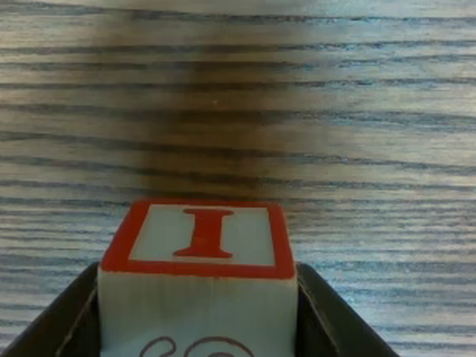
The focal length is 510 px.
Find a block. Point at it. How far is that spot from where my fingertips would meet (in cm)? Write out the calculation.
Where the fingertips would meet: at (197, 292), depth ≈ 9.5 cm
Block: at (197, 272), depth ≈ 7.8 cm
Ahead = object depth - fingertip depth = 7.8 - 9.5 = -1.7 cm
Right of the fingertips ≈ 0.0 cm
Down from the fingertips ≈ -0.9 cm
Distance = sqrt(ahead^2 + right^2 + down^2) = sqrt((-1.7)^2 + 0.0^2 + (-0.9)^2) = 1.9 cm
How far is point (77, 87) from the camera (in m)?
0.12
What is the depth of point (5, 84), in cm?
11.8
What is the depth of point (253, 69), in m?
0.11
